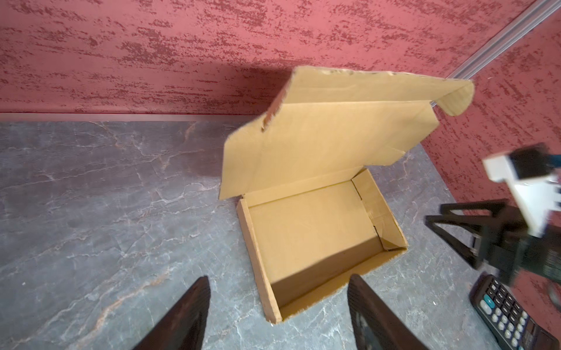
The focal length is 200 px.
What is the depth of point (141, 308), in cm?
24.5
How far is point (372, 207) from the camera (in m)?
0.425
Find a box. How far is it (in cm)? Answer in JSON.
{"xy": [343, 119], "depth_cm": 23.6}
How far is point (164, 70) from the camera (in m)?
0.317
